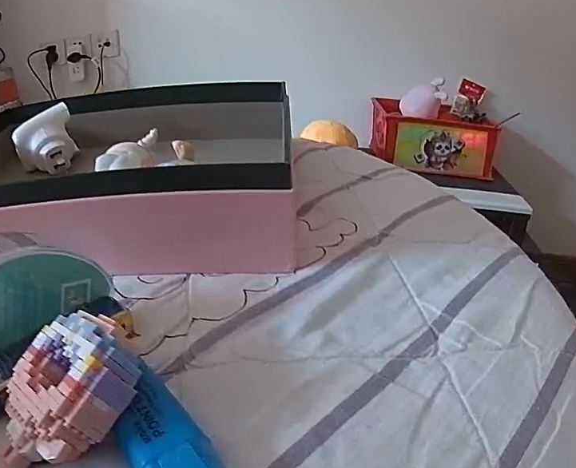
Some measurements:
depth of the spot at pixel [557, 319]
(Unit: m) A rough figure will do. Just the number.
0.23
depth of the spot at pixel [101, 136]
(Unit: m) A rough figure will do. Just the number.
0.45
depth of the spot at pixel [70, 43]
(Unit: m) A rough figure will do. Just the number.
1.32
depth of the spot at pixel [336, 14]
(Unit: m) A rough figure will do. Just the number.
1.32
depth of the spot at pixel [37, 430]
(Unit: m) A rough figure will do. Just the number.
0.14
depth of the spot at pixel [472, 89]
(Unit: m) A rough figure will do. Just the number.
1.38
